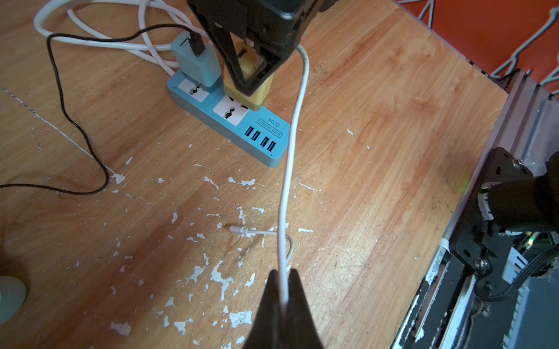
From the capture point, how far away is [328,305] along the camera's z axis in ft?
0.721

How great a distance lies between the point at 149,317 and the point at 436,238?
34.9 cm

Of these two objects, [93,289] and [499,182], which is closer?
[93,289]

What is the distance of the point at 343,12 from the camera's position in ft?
1.203

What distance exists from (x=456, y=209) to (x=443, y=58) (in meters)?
0.270

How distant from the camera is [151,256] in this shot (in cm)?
20.7

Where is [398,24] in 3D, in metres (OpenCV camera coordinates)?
(0.224, -0.262, 0.379)

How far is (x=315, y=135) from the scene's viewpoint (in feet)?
0.915

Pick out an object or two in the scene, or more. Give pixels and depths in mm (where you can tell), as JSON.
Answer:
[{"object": "table", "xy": [377, 121], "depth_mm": 304}, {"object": "power strip", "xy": [230, 115], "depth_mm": 239}, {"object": "white cable", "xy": [284, 187]}]

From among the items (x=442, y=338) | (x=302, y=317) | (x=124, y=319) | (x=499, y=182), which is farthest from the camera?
(x=499, y=182)

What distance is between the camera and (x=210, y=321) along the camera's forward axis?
0.199 metres

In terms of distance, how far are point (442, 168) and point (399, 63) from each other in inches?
7.27

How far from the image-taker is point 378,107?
31.2 centimetres

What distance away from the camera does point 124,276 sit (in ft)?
0.652

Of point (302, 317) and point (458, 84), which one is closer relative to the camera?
point (302, 317)

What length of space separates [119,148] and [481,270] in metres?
0.473

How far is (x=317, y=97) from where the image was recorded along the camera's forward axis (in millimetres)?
299

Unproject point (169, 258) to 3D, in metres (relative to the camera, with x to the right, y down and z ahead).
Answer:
(-0.121, 0.089, 0.209)
